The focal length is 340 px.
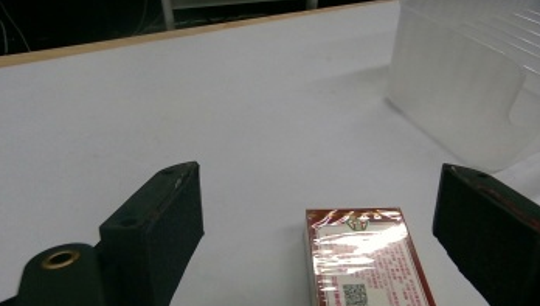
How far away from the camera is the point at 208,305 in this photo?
0.181 m

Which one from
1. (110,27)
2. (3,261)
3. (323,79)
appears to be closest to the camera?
(3,261)

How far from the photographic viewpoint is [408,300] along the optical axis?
15.8 centimetres

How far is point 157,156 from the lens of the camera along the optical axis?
0.267 m

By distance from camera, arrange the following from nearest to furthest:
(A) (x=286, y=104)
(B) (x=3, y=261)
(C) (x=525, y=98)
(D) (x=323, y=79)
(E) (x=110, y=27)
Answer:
1. (B) (x=3, y=261)
2. (C) (x=525, y=98)
3. (A) (x=286, y=104)
4. (D) (x=323, y=79)
5. (E) (x=110, y=27)

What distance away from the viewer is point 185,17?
1.652 meters

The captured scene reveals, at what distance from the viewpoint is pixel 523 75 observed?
0.198 meters

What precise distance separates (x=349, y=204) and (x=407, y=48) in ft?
0.463

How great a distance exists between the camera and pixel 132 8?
5.405ft

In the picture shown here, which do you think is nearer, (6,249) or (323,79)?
(6,249)

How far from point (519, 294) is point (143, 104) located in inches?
12.22

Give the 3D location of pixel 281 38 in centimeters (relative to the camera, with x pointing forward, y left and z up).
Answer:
(42.8, -1.5, 14.4)

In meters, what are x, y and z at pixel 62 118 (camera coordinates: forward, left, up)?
(0.299, 0.178, 0.029)

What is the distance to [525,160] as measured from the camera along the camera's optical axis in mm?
270

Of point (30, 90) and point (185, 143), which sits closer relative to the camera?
point (185, 143)

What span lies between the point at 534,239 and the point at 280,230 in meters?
0.163

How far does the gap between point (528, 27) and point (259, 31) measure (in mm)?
302

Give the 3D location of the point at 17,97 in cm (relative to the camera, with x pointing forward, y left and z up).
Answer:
(32.1, 23.2, 5.1)

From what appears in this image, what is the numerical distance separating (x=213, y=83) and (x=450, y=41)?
8.53 inches

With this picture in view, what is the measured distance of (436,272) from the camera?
0.643 feet

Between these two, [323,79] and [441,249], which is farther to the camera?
[323,79]

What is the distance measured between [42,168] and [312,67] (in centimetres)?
26.8

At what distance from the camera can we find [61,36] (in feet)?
5.054
